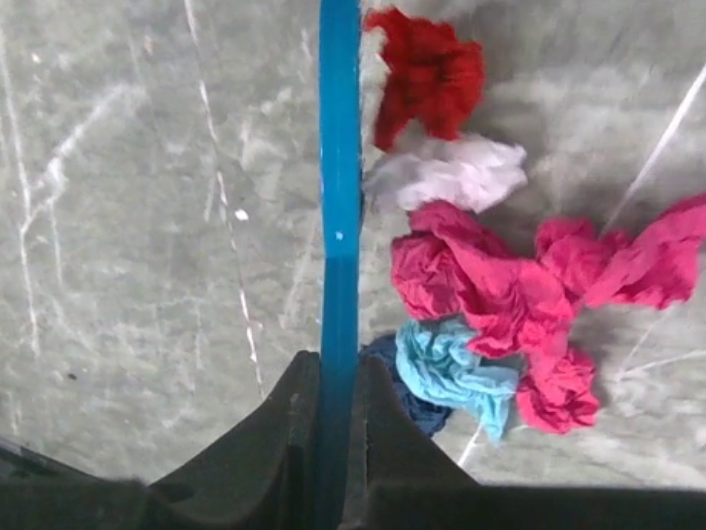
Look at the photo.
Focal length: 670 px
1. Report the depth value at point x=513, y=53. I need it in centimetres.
I'd say 21.6 cm.
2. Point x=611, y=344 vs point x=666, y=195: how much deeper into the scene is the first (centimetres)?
Close to 3.5 cm.
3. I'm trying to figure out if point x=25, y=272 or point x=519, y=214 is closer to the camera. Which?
Point x=519, y=214, it seems.
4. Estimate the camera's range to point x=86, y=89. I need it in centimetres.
About 31.9 cm.
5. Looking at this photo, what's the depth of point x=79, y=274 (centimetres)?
39.5 cm, roughly.
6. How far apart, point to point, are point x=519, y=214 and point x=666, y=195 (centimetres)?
Roughly 5.0 cm.
